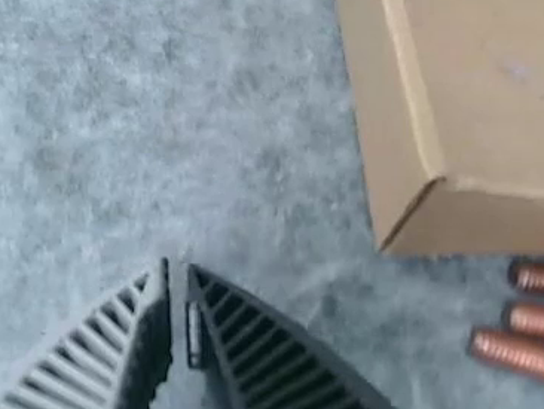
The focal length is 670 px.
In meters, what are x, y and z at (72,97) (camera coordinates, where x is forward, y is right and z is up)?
(0.208, -0.063, 0.034)

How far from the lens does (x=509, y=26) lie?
238mm

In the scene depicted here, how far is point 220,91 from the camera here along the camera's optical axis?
0.706ft

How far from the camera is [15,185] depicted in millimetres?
192

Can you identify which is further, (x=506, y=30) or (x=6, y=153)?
(x=506, y=30)

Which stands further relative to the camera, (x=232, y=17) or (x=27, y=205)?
(x=232, y=17)

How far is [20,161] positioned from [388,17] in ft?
0.370

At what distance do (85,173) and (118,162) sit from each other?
0.010m

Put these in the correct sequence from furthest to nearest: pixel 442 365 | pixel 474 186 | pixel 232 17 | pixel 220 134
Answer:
pixel 232 17
pixel 220 134
pixel 442 365
pixel 474 186

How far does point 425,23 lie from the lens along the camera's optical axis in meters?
0.234

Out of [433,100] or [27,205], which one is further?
[433,100]

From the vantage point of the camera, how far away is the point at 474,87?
0.224 metres

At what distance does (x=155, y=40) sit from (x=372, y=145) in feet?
0.272

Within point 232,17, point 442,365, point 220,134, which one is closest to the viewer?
point 442,365

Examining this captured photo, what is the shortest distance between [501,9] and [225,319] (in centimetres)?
17.9

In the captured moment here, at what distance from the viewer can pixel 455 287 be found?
0.192 meters

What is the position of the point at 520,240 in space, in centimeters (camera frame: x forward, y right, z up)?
(17.9, 6.5, -0.9)

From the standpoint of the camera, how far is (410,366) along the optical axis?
18.0cm

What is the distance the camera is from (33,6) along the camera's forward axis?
22.4 centimetres

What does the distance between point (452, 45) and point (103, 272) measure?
13.9 centimetres

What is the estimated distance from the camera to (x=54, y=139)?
0.200m

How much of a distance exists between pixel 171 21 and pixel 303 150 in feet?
0.218

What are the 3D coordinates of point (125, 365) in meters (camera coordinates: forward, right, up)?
(0.096, -0.021, -0.023)
